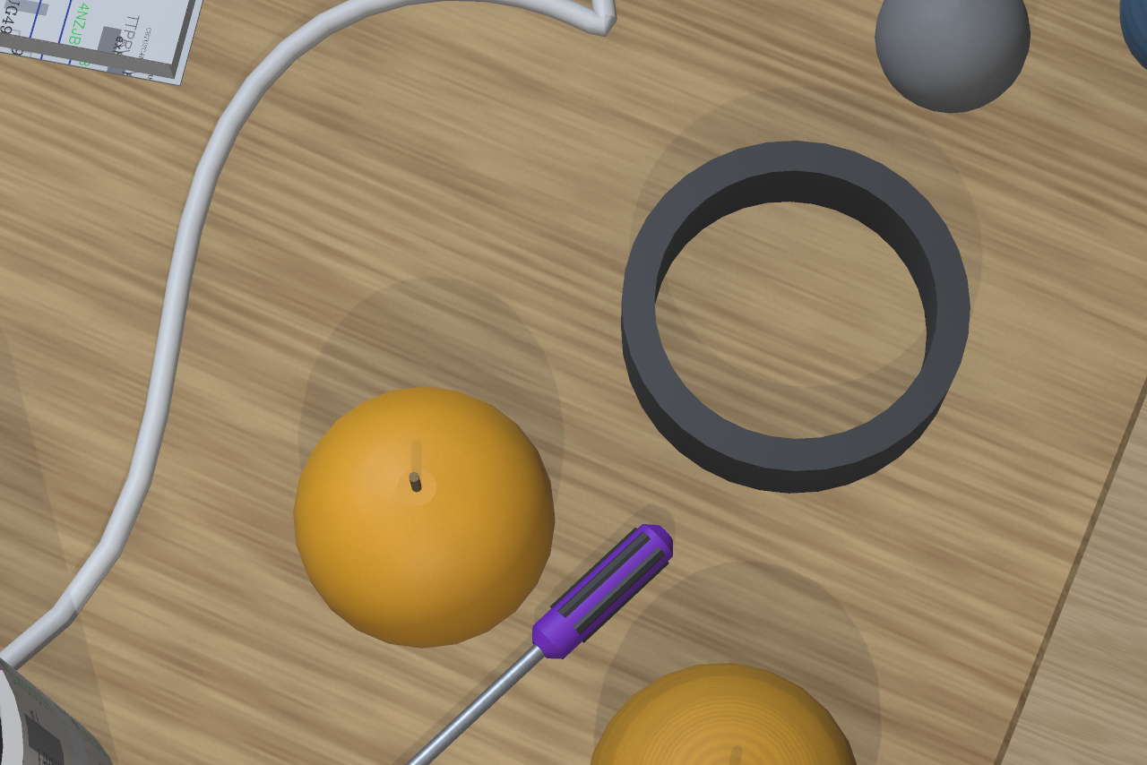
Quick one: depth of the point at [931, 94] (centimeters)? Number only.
70.3
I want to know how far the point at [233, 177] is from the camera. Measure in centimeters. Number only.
72.5
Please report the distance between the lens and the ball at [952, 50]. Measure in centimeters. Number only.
69.3
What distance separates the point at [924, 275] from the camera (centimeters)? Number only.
70.1
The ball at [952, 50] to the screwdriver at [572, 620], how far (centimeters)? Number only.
18.5
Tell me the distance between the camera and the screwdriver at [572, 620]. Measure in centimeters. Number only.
67.5
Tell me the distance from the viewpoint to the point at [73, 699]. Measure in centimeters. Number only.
68.3
